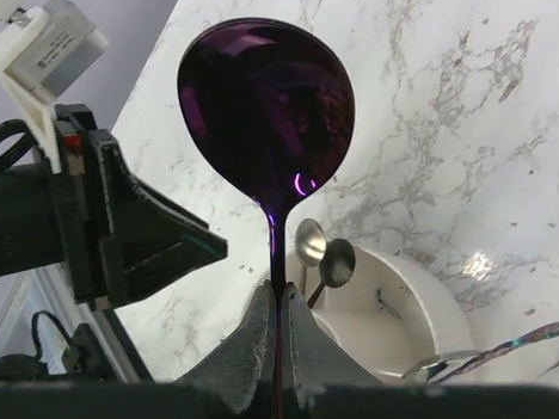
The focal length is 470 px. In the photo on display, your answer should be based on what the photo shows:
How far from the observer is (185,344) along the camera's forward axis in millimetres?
500

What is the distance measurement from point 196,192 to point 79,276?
289mm

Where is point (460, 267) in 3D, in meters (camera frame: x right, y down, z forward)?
(0.132, 0.043, 0.335)

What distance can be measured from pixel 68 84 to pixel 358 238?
0.252 metres

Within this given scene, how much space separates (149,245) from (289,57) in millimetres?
195

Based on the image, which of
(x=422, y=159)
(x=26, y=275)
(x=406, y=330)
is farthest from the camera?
(x=26, y=275)

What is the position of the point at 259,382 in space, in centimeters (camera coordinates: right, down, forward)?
(-0.3, 2.8, 7.5)

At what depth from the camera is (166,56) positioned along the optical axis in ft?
2.026

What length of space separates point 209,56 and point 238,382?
72 millimetres

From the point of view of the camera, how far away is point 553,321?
0.292m

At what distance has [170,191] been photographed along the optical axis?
0.563 metres

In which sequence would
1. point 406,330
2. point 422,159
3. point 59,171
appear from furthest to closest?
1. point 422,159
2. point 406,330
3. point 59,171

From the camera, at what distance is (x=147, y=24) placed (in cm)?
67.8

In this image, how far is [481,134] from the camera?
0.344 meters

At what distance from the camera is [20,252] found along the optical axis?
0.239m

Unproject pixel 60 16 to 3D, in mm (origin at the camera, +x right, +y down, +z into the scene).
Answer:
(-93, -82, 203)

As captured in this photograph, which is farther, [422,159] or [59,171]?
[422,159]

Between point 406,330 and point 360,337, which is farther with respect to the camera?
point 406,330

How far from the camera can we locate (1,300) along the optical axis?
2.579 ft

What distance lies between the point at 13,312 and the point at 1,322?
0.148ft

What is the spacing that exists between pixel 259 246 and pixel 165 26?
0.353 meters

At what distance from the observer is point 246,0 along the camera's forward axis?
0.540m

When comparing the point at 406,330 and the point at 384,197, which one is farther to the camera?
the point at 384,197
